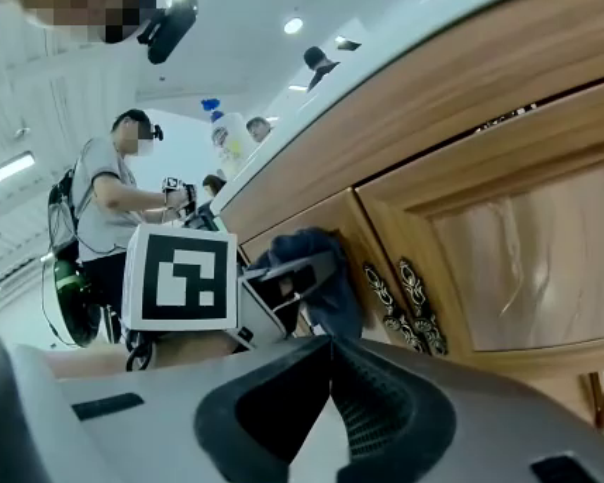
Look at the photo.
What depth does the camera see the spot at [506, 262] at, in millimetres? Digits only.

130

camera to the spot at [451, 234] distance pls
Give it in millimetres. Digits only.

155

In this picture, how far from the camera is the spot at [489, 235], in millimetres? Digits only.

132

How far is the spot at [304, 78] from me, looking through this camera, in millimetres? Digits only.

5126

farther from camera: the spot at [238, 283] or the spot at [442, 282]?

spot at [442, 282]

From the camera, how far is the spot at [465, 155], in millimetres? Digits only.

116

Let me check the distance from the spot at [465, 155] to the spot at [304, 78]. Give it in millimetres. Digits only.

6749

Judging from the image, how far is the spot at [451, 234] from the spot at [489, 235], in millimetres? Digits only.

32

